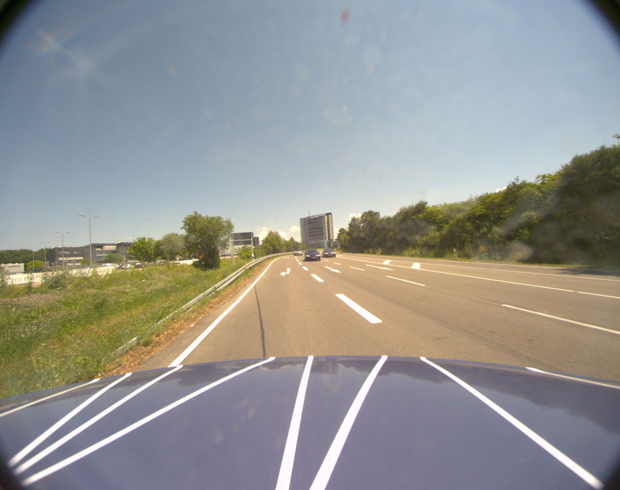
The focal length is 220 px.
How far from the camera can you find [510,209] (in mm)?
20236

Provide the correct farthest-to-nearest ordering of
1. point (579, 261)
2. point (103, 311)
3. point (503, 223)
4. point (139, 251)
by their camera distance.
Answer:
point (139, 251)
point (503, 223)
point (579, 261)
point (103, 311)

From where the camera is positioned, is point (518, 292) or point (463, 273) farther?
point (463, 273)

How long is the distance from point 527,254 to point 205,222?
32.1 m

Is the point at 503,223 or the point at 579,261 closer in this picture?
the point at 579,261

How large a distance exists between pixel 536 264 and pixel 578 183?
563cm

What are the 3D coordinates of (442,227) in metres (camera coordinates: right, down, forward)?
(16.88, -2.54, 28.06)

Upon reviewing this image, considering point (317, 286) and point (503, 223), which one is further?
point (503, 223)

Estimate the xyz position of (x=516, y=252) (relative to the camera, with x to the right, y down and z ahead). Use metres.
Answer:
(16.85, 0.38, 17.85)

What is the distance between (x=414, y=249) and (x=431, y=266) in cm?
1460

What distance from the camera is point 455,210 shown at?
27696mm

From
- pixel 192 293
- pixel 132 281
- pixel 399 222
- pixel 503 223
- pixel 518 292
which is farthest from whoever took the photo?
pixel 399 222

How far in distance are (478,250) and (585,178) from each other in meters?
8.78

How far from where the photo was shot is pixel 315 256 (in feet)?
90.9

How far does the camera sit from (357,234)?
196 ft

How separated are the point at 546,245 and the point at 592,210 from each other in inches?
121

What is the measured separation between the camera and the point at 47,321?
15.6ft

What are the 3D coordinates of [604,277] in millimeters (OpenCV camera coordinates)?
(13066, 1322, 9711)

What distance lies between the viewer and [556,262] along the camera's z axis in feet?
47.9

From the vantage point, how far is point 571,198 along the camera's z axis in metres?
14.8

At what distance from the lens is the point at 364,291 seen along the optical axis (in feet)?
27.3

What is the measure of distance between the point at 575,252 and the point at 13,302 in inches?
1189

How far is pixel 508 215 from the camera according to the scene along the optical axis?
63.6 feet
